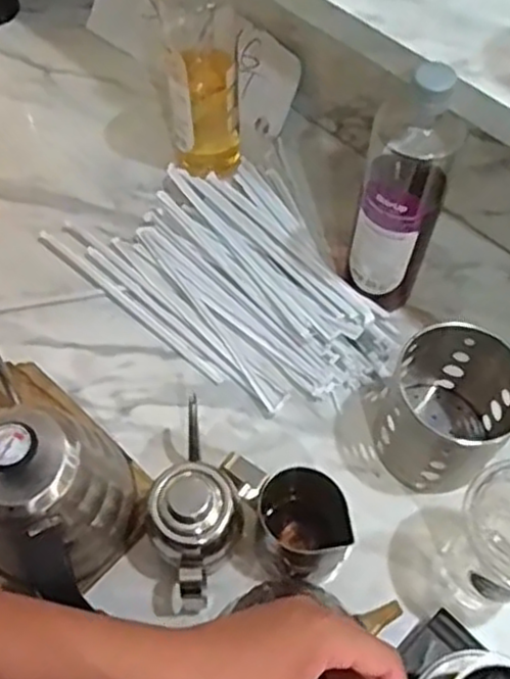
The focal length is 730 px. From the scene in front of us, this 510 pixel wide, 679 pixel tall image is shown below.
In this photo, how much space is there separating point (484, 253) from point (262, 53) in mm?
333

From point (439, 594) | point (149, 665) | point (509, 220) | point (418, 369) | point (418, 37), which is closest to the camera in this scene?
point (149, 665)

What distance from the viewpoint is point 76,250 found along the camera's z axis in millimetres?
753

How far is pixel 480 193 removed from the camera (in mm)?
735

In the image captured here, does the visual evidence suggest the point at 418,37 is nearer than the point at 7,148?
Yes

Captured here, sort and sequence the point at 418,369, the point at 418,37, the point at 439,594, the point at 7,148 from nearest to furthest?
the point at 418,37, the point at 439,594, the point at 418,369, the point at 7,148

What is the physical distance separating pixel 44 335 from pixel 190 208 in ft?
0.656

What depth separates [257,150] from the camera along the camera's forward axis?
79.8 cm

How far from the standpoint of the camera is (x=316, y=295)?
69.0 centimetres

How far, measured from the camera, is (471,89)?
50.9 cm

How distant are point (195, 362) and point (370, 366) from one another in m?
0.165

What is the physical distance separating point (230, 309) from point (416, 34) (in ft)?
0.977

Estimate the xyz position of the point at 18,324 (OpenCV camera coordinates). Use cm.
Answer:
(-23.4, -1.5, 71.3)

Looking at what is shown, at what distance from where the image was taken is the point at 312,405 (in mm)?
676

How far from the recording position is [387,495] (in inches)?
25.14

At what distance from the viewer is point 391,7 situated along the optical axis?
1.873 feet

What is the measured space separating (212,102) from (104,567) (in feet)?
1.527

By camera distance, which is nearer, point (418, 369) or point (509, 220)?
point (418, 369)

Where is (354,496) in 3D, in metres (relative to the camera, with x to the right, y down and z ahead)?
(0.086, 0.136, 0.639)

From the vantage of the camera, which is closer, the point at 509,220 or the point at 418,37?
the point at 418,37

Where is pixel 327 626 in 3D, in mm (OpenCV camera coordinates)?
(40, 160, 412)

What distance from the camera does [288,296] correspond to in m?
0.697
